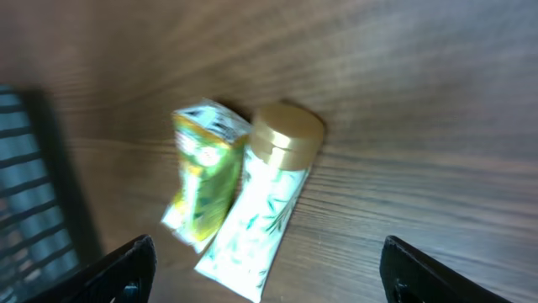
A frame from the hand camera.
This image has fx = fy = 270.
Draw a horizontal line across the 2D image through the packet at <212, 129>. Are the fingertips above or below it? Below.
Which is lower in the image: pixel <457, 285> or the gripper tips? Pixel <457, 285>.
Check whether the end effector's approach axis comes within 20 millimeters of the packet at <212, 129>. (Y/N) N.
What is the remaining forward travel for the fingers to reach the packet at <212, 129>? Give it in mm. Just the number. 114
